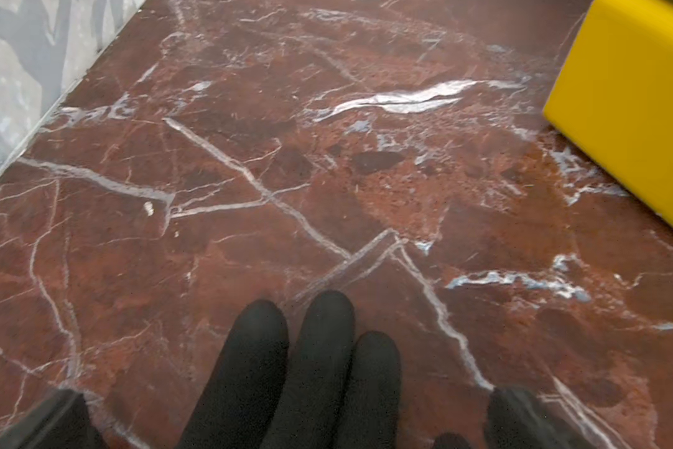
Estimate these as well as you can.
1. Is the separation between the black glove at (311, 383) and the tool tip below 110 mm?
yep
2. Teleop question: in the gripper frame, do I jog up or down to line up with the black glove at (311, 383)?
down
